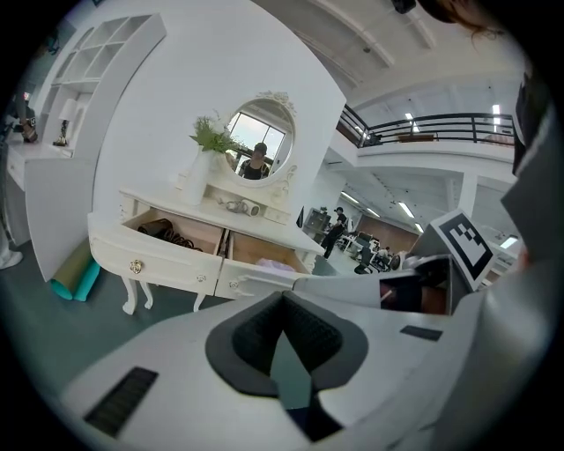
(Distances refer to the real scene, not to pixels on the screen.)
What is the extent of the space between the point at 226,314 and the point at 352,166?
12.001ft

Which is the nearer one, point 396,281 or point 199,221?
point 396,281

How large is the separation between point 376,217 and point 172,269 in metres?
6.94

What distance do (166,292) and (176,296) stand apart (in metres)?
0.09

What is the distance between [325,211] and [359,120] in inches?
113.95

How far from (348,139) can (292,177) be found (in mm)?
2973

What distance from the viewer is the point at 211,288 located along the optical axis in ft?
0.99

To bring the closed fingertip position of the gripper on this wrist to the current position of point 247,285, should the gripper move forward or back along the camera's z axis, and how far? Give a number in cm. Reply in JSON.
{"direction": "forward", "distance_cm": 21.5}

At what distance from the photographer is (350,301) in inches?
3.03

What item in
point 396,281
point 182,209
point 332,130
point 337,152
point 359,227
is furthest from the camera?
point 359,227

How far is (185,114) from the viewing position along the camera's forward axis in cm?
58.6

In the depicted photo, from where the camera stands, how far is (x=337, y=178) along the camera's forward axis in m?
4.13

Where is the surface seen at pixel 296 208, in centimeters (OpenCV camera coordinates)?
(12.2, -11.0, 100.4)

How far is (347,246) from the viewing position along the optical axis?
5416mm

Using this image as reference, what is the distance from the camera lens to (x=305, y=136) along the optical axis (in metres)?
0.84

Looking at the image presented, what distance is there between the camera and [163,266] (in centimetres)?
24.0

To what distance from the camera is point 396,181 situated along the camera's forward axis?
270.6 centimetres

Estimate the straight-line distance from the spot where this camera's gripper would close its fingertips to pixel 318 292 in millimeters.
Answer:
29

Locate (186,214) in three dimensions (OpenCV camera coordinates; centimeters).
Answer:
(-33.3, -2.9, 41.3)

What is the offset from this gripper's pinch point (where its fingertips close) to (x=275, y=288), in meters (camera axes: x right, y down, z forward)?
(-0.022, 0.129, 0.234)

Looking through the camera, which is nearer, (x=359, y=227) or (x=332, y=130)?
(x=332, y=130)

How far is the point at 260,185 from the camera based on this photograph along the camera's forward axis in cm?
84.5

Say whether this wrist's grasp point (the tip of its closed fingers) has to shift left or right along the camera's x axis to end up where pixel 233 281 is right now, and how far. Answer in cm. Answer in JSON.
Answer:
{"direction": "left", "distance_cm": 12.8}

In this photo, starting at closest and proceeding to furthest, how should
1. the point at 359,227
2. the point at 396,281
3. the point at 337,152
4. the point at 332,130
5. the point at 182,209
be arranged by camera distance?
1. the point at 396,281
2. the point at 182,209
3. the point at 332,130
4. the point at 337,152
5. the point at 359,227

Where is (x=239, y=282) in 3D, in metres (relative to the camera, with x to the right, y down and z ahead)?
(-0.107, 0.155, 0.319)

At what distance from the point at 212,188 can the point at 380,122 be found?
4736 mm

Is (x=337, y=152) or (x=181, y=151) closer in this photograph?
(x=181, y=151)
